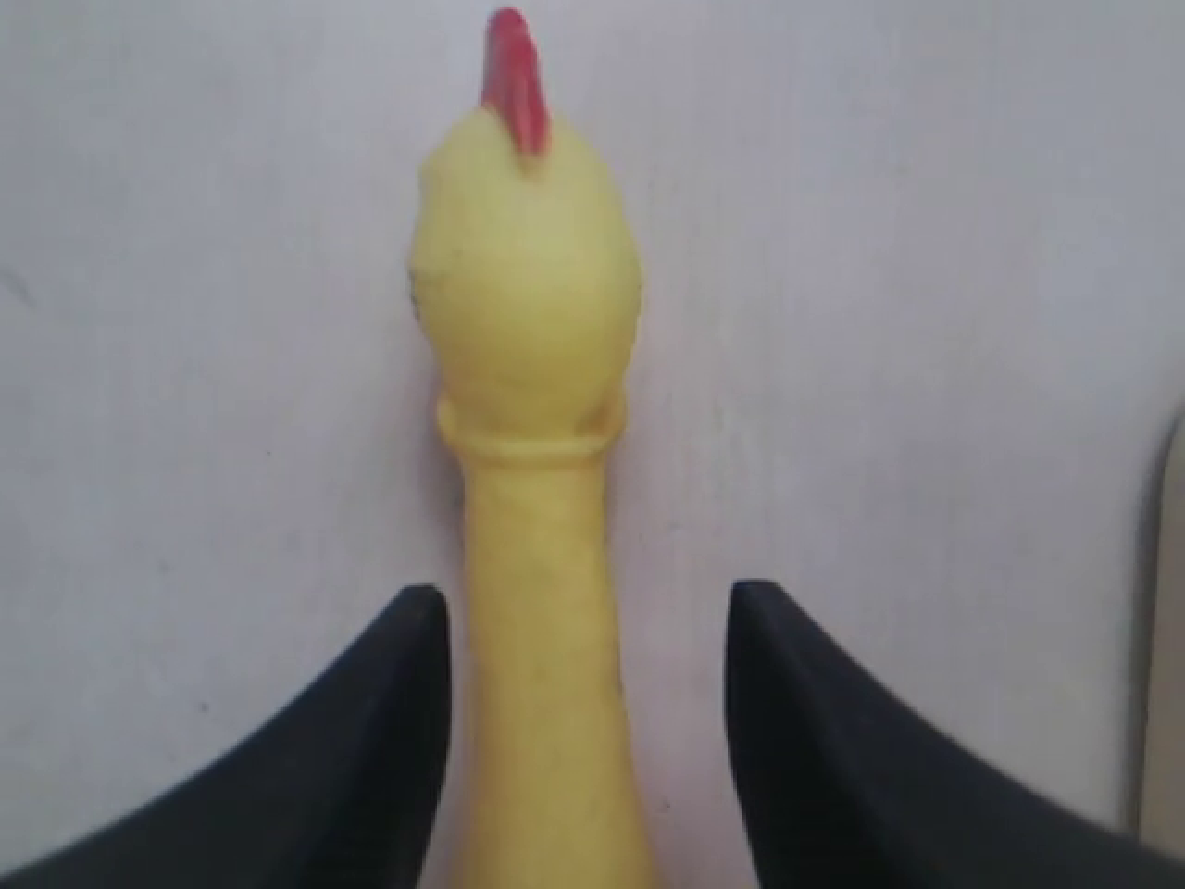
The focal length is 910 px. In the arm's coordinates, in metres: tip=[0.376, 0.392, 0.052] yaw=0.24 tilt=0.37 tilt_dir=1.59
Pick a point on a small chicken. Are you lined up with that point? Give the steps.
Small chicken: pixel (524, 258)
Where the gripper would land: (569, 607)
Offset right in the picture ~ -0.010 m
Offset up in the picture ~ 0.053 m
Picture right, in the arm's axes = (cos(yaw), sin(yaw)) = (cos(0.24), sin(0.24)) = (0.971, 0.238)
Picture up, in the arm's axes = (-sin(yaw), cos(yaw)) = (-0.238, 0.971)
Move = offset right * picture right + offset up * picture up = -0.010 * (0.971, 0.238) + 0.053 * (-0.238, 0.971) = (-0.022, 0.049) m
New position = tip + move = (0.376, 0.392) + (-0.022, 0.049) = (0.354, 0.441) m
Distance to move = sqrt((-0.022)**2 + 0.049**2) = 0.054 m
Lined up (within 0.02 m)? 0.054 >= 0.02, so no
